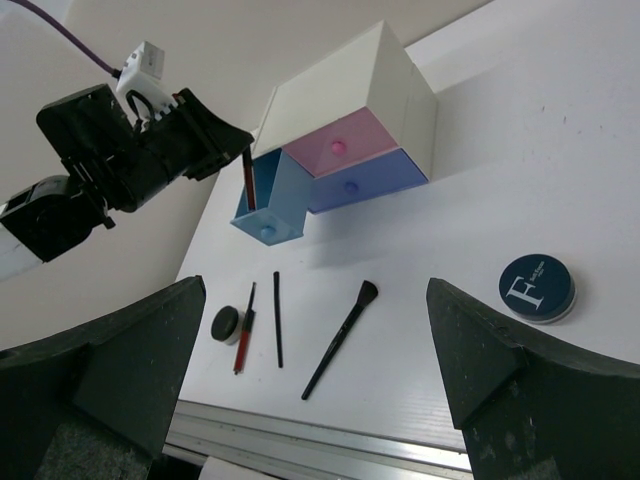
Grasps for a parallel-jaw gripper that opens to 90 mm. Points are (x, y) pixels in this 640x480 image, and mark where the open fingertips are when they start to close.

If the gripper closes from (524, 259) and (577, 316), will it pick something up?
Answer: Yes

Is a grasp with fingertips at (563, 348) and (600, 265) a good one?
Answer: No

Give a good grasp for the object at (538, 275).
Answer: [[500, 313], [580, 268]]

